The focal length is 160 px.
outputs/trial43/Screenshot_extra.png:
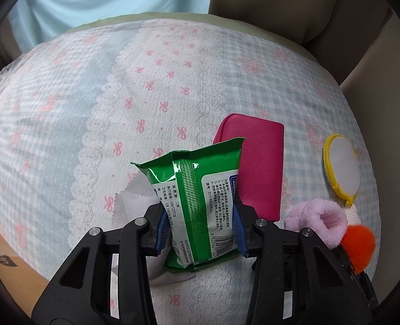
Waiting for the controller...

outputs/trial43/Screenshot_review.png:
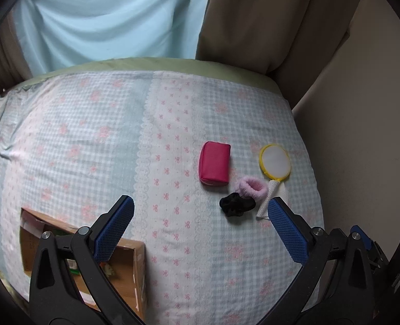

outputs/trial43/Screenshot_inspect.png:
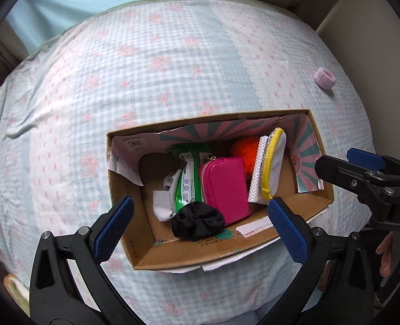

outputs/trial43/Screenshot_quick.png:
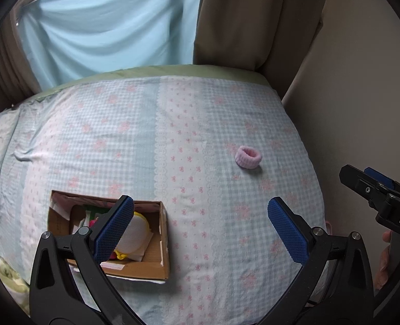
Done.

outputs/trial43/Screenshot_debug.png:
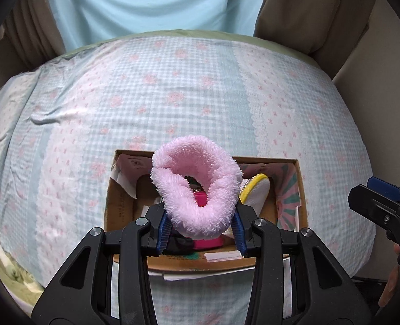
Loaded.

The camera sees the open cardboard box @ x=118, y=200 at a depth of 9.1 inches.
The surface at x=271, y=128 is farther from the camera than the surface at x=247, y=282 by 5.1 inches.
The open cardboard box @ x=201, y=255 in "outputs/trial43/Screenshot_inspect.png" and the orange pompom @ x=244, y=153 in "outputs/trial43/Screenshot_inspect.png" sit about 6.1 inches from each other.
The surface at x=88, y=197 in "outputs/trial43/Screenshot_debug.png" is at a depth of 11.4 inches.
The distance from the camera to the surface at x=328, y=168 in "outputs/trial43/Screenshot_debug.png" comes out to 13.9 inches.
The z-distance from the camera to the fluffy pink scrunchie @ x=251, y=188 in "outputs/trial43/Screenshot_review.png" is 13.3 inches.
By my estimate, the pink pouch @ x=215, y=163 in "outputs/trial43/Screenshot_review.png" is 14.2 inches from the camera.
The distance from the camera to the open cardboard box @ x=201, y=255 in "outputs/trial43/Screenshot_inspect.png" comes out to 6.7 inches.
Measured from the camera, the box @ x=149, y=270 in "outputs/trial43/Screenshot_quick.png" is 10.7 inches away.
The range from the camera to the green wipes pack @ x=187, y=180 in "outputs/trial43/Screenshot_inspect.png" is 9.3 inches.
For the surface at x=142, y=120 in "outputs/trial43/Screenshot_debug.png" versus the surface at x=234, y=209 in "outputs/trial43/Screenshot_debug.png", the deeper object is the surface at x=142, y=120 in "outputs/trial43/Screenshot_debug.png".
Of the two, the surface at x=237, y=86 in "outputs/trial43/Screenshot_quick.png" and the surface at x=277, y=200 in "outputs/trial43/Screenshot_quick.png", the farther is the surface at x=237, y=86 in "outputs/trial43/Screenshot_quick.png".
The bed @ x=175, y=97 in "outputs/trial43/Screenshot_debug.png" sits 15.3 inches from the camera.
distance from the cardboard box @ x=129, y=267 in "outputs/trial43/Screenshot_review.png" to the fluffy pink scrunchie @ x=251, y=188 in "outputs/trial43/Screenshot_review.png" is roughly 13.0 inches
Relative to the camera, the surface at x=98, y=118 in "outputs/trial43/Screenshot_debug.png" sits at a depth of 13.9 inches.
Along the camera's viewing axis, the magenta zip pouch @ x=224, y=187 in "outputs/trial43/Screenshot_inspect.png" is 8.7 inches out.
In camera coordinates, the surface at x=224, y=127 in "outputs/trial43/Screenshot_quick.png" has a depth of 20.6 inches.
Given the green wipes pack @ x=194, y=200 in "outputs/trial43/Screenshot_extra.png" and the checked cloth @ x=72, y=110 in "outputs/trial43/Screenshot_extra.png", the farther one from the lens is the checked cloth.
